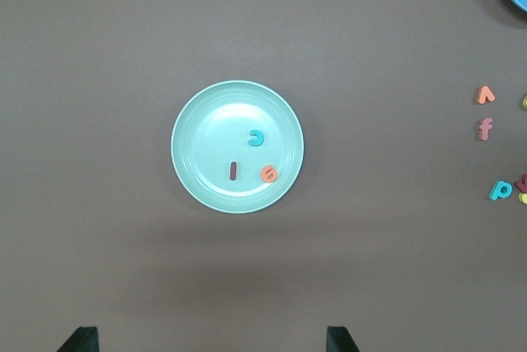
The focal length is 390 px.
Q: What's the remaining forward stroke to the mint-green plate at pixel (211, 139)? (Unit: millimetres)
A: Around 437 millimetres to go.
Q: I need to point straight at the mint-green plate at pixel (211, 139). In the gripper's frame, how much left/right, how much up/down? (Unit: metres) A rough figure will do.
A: Go 0.03 metres left and 0.10 metres up.
